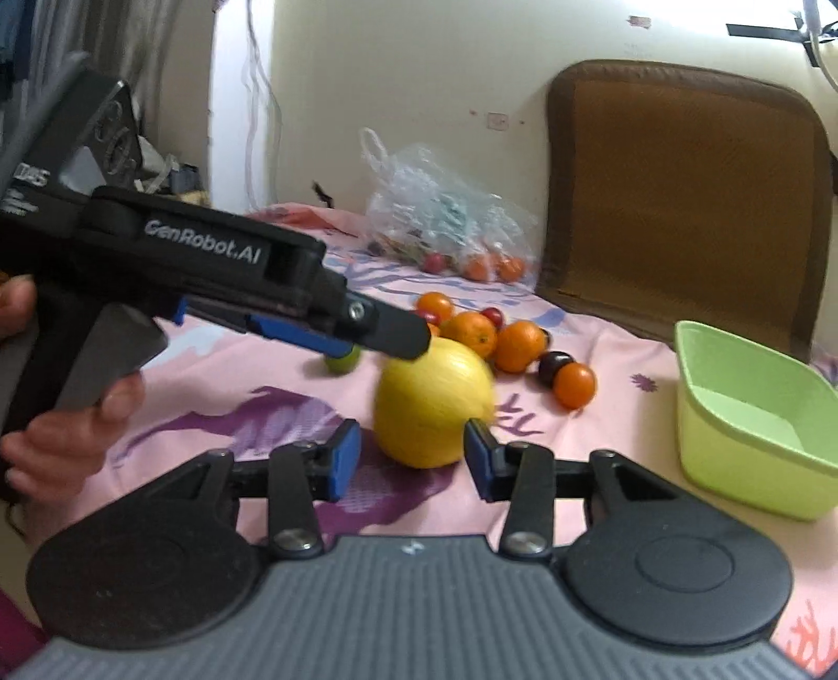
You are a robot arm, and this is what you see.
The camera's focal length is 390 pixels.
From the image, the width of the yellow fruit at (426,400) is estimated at 5.4 centimeters.
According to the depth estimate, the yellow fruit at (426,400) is 16.3 centimeters from the camera.
